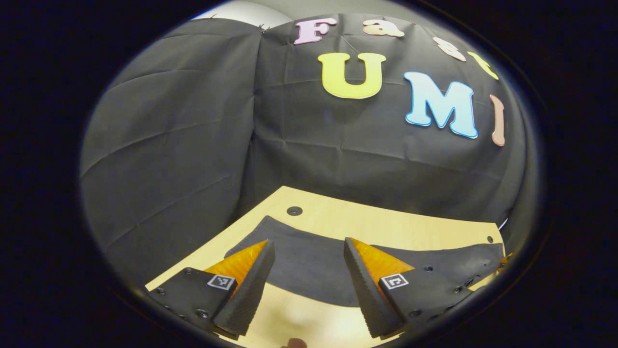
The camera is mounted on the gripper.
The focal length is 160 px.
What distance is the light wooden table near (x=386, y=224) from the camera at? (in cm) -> Approx. 52 centimetres.
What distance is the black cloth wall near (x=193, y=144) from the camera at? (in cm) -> Approx. 75 centimetres.
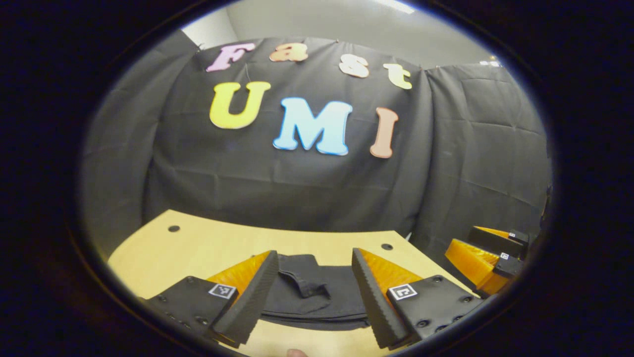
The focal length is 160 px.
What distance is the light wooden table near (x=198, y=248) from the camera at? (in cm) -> Approx. 41 centimetres.
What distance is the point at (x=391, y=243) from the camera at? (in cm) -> Approx. 68 centimetres.
